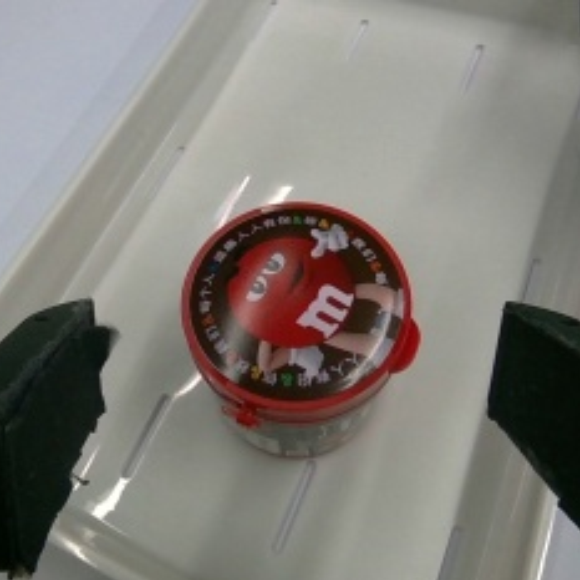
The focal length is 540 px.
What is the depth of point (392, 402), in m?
0.215
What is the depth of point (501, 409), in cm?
9.2
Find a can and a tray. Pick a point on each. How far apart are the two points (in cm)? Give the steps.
Can: at (302, 332), depth ≈ 14.6 cm
Tray: at (436, 115), depth ≈ 27.0 cm
Difference across the image ≈ 12.9 cm
Depth difference = 27.0 - 14.6 = 12.4 cm
Total distance = √(difference across the image² + depth difference²) = √(12.9² + 12.4²) = 17.9 cm
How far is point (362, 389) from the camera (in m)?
0.141
